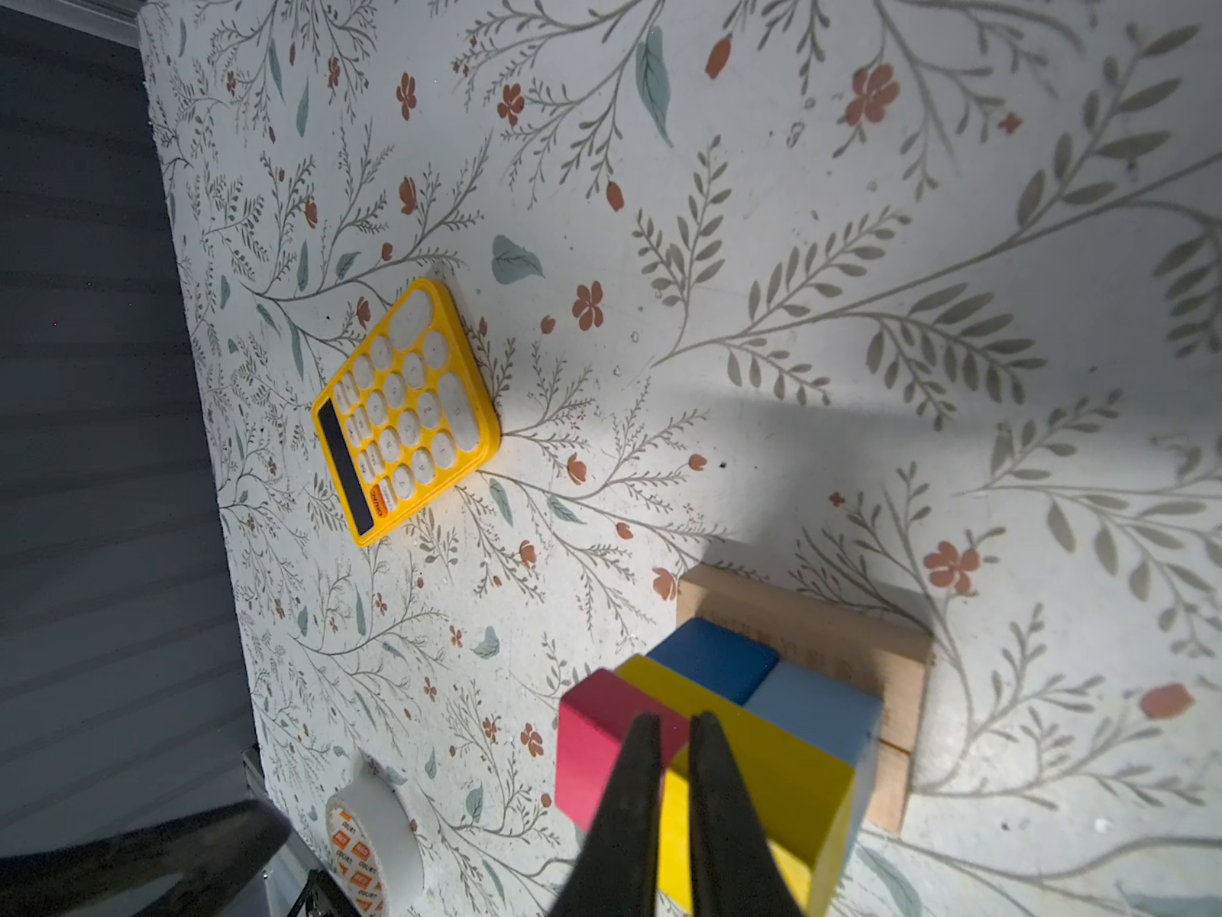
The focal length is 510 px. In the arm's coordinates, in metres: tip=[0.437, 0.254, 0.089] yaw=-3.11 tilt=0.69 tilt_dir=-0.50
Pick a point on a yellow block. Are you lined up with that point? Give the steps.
Yellow block: pixel (800, 781)
Going straight down, the gripper lands at: (805, 603)
Gap right in the picture ≈ 0.017 m
Gap up in the picture ≈ -0.016 m
Picture right, in the arm's axes = (cos(yaw), sin(yaw)) = (cos(-3.11), sin(-3.11)) = (-1.000, -0.032)
Picture up, in the arm's axes = (-sin(yaw), cos(yaw)) = (0.032, -1.000)
Move = gap right * picture right + gap up * picture up = 0.017 * (-1.000, -0.032) + (-0.016) * (0.032, -1.000) = (-0.018, 0.015) m
New position = tip + move = (0.437, 0.254) + (-0.018, 0.015) = (0.419, 0.269) m
Distance to move = sqrt((-0.018)^2 + 0.015^2) = 0.023 m
Lined up (within 0.02 m)? 0.023 >= 0.02, so no
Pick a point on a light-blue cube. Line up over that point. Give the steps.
Light-blue cube: pixel (810, 704)
Going straight down, the gripper lands at: (805, 603)
Gap right in the picture ≈ 0.008 m
Gap up in the picture ≈ -0.016 m
Picture right, in the arm's axes = (cos(yaw), sin(yaw)) = (cos(-3.11), sin(-3.11)) = (-1.000, -0.032)
Picture up, in the arm's axes = (-sin(yaw), cos(yaw)) = (0.032, -1.000)
Move = gap right * picture right + gap up * picture up = 0.008 * (-1.000, -0.032) + (-0.016) * (0.032, -1.000) = (-0.009, 0.016) m
New position = tip + move = (0.437, 0.254) + (-0.009, 0.016) = (0.428, 0.270) m
Distance to move = sqrt((-0.009)^2 + 0.016^2) = 0.018 m
Lined up to begin with (within 0.02 m)? 0.018 < 0.02, so yes
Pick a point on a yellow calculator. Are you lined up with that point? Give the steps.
Yellow calculator: pixel (408, 431)
Going straight down, the gripper lands at: (805, 603)
Gap right in the picture ≈ -0.201 m
Gap up in the picture ≈ 0.036 m
Picture right, in the arm's axes = (cos(yaw), sin(yaw)) = (cos(-3.11), sin(-3.11)) = (-1.000, -0.032)
Picture up, in the arm's axes = (-sin(yaw), cos(yaw)) = (0.032, -1.000)
Move = gap right * picture right + gap up * picture up = -0.201 * (-1.000, -0.032) + 0.036 * (0.032, -1.000) = (0.202, -0.030) m
New position = tip + move = (0.437, 0.254) + (0.202, -0.030) = (0.639, 0.224) m
Distance to move = sqrt(0.202^2 + (-0.030)^2) = 0.204 m
Lined up (within 0.02 m)? 0.204 >= 0.02, so no
